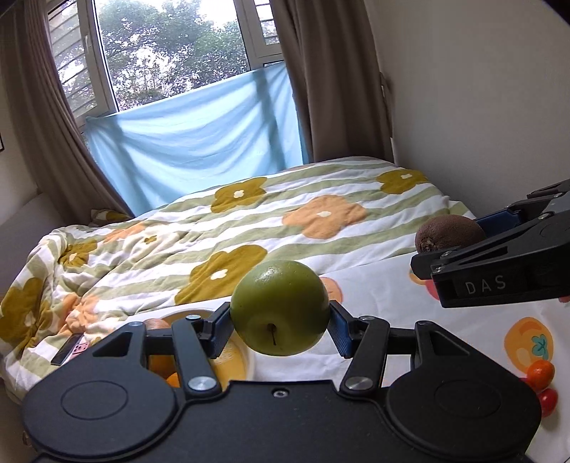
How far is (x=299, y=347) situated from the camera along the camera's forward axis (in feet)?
0.405

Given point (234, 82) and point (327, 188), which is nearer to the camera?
point (327, 188)

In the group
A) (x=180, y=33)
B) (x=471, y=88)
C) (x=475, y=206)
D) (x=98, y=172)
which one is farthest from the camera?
(x=98, y=172)

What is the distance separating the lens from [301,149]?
1.537 metres

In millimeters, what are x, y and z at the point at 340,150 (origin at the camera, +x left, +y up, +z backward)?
(-351, 567, -1462)

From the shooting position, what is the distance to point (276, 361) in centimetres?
30.3

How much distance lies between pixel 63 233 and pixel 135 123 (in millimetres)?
776

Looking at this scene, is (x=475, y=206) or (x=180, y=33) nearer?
(x=475, y=206)

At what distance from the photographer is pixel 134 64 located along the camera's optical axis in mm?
1140

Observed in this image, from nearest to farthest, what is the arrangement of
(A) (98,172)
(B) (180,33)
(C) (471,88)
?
(C) (471,88)
(B) (180,33)
(A) (98,172)

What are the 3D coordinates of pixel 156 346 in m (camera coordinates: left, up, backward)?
(0.049, -0.039, -0.091)

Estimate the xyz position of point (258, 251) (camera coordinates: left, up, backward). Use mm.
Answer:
(69, -13, -821)

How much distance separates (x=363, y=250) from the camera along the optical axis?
2.401ft

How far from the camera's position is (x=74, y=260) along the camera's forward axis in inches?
37.32

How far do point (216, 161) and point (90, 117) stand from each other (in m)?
0.911

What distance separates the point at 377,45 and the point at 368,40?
0.185ft

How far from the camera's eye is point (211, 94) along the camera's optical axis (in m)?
1.333

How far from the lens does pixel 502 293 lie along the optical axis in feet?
0.253

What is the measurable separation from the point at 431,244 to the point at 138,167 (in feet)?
5.609

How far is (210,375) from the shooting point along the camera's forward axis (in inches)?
2.57

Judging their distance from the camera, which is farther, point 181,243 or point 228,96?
point 228,96

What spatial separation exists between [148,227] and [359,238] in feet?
3.044

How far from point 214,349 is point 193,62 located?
166.2 centimetres
